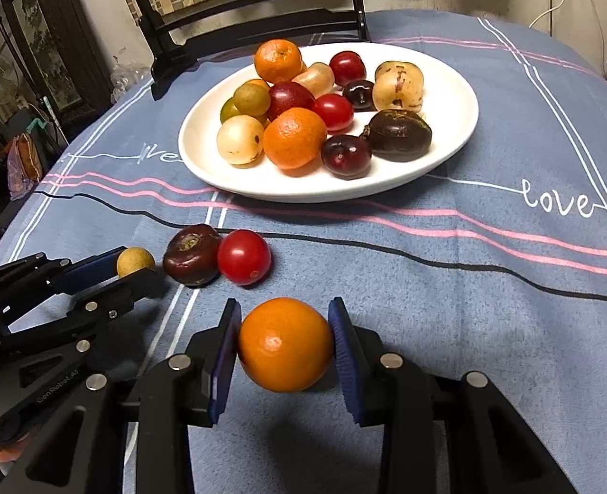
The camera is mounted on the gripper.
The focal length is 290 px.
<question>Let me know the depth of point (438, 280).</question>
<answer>143 mm</answer>
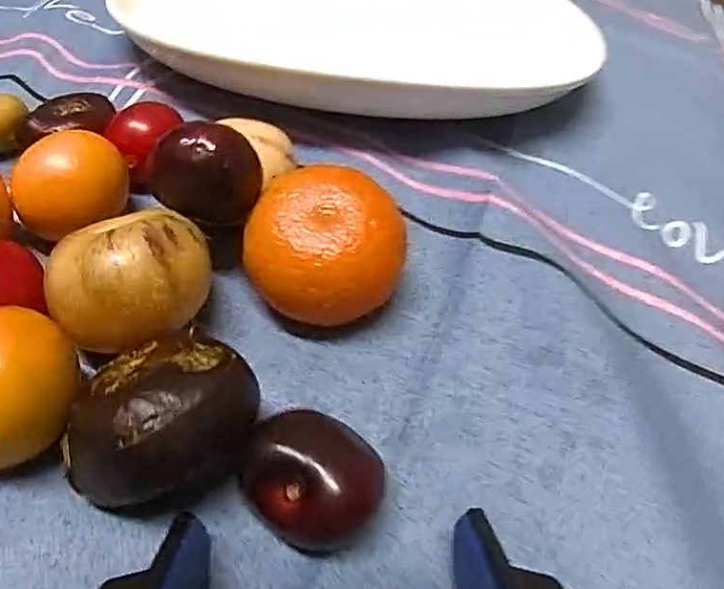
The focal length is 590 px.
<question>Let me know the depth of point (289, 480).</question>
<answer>114 mm</answer>
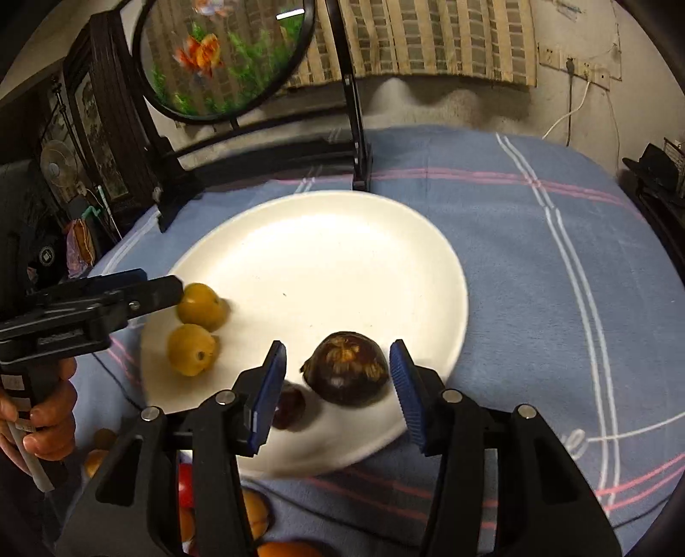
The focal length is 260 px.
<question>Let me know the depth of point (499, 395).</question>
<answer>125 mm</answer>
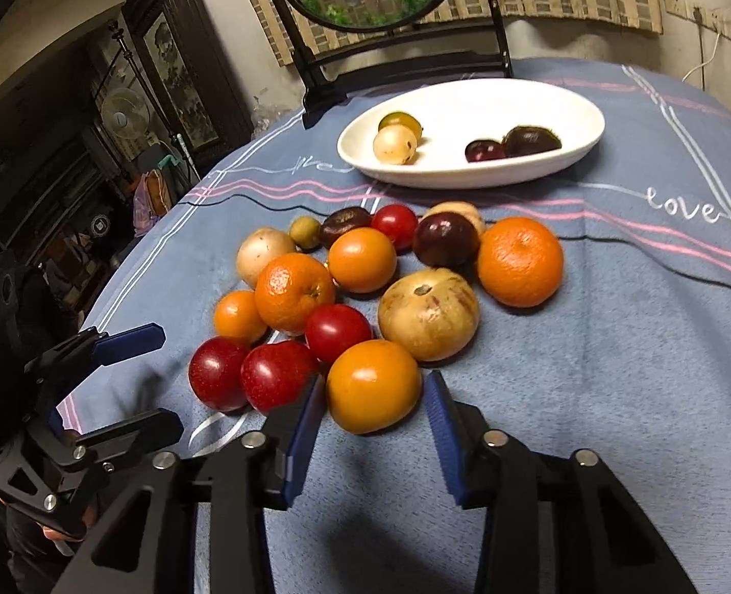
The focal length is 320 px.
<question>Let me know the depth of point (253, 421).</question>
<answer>153 mm</answer>
